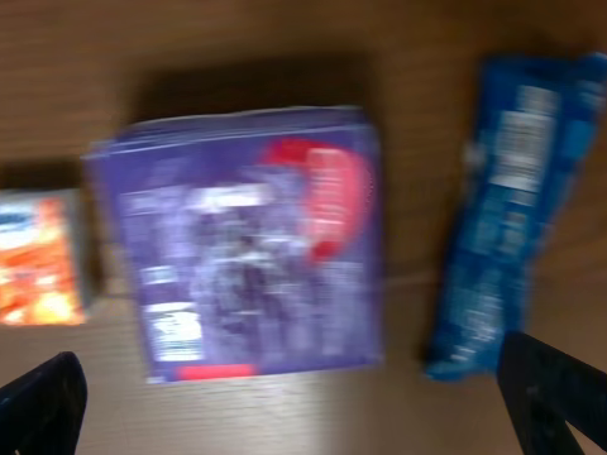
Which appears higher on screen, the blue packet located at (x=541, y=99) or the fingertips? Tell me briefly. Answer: In the frame, the blue packet located at (x=541, y=99) appears higher than the fingertips.
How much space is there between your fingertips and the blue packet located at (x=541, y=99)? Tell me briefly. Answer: Straight-line range from the fingertips to the blue packet located at (x=541, y=99): 18.3 centimeters.
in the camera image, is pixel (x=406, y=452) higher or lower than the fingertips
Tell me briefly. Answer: In the camera image, pixel (x=406, y=452) appears lower than the fingertips.
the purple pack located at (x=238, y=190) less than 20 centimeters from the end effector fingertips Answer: yes
